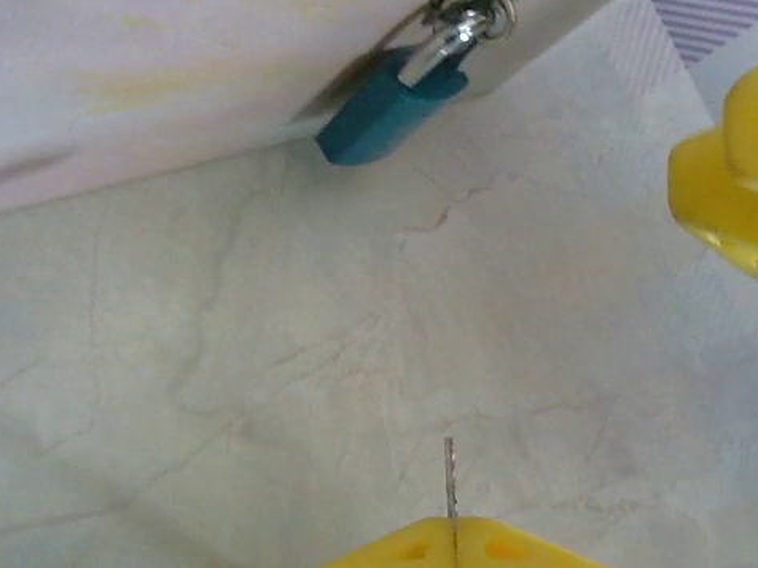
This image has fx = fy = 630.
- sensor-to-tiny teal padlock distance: 118 mm.
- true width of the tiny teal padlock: 13 mm.
